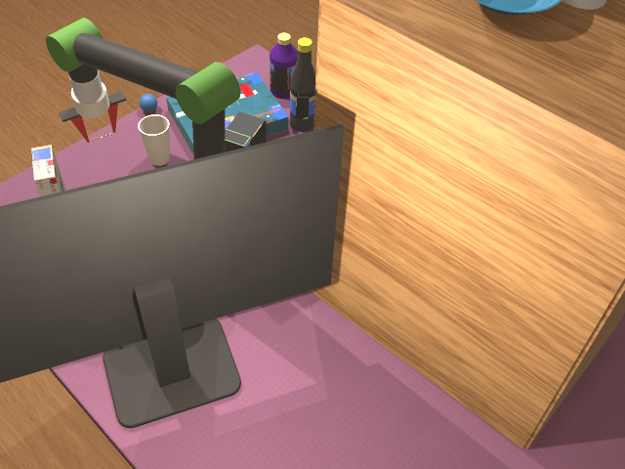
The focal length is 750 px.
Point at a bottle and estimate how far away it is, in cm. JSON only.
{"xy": [282, 65], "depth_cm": 175.1}
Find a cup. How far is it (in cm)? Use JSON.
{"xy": [155, 138], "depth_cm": 159.4}
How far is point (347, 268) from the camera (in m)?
1.316
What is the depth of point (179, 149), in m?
1.703
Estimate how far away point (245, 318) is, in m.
1.420
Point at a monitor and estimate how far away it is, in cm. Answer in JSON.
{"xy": [166, 268], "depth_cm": 111.6}
